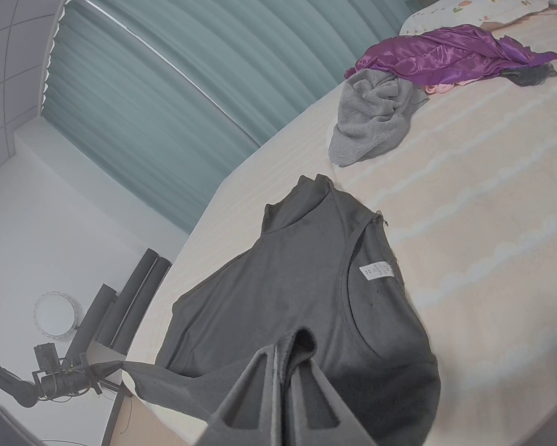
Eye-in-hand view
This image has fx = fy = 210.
**Identify whichever of the surface at <421, 311> and the surface at <431, 220> lies farther from the camera.**
The surface at <431, 220>.

**Which lies at the greater depth: the surface at <115, 291> or the surface at <163, 173>?**
The surface at <163, 173>.

**Of the surface at <391, 156> and the surface at <323, 303>, is the latter farther from the camera?**
No.

